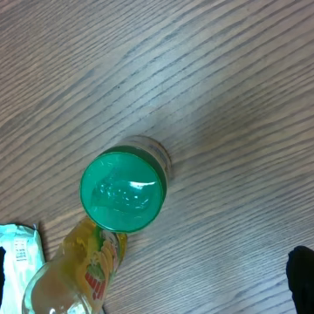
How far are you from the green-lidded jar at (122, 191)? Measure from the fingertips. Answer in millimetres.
approx. 119 millimetres
